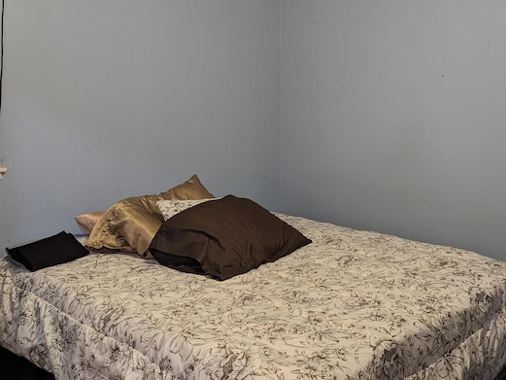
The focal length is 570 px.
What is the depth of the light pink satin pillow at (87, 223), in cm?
296.5
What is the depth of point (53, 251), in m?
2.555
